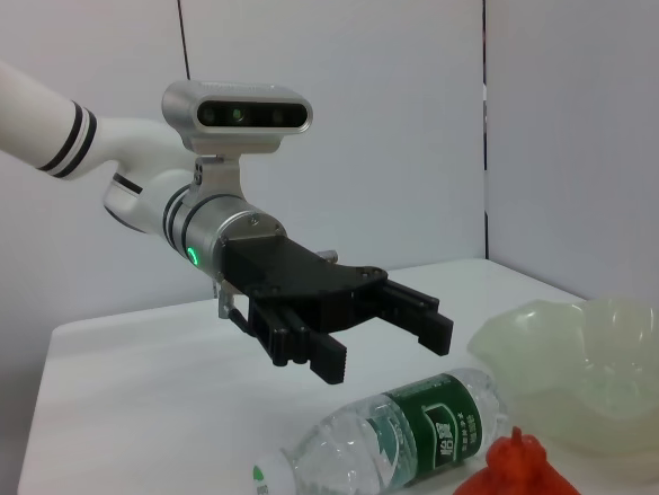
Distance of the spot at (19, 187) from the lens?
about 82.5 cm
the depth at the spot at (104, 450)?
about 53.8 cm
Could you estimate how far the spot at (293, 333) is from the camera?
about 34.0 cm
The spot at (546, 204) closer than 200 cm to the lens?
yes
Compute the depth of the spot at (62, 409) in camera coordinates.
about 61.5 cm
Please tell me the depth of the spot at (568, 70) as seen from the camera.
about 78.2 cm
